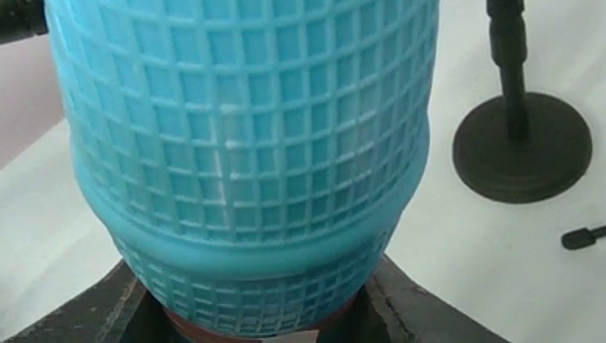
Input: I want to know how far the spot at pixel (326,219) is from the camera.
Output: 7.3 cm
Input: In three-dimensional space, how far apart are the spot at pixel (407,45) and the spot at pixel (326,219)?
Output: 2.0 cm
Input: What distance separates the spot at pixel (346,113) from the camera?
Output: 6.5 cm
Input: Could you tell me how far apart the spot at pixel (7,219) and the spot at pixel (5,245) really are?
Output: 3.8 cm
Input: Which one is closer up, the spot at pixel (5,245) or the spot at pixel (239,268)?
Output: The spot at pixel (239,268)
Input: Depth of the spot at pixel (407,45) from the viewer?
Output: 6.6 cm
